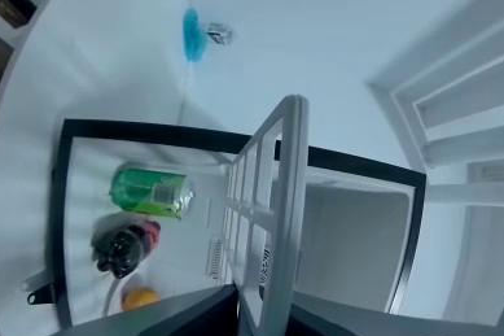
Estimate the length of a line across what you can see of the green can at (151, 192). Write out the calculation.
Actual size ≈ 6.1 cm
Edge pixels: (146, 215), (156, 170)
Apparent size = √((156 − 146)² + (215 − 170)²) = 46 px
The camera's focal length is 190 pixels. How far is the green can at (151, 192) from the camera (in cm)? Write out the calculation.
Distance from the camera = focal length × actual size ÷ apparent size = 190 × 6.1 ÷ 46 = 25.2 cm
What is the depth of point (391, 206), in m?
0.225
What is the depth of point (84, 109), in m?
0.216
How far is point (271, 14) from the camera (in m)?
0.509
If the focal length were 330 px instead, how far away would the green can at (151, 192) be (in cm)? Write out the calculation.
Distance from the camera = focal length × actual size ÷ apparent size = 330 × 6.1 ÷ 46 = 43.8 cm
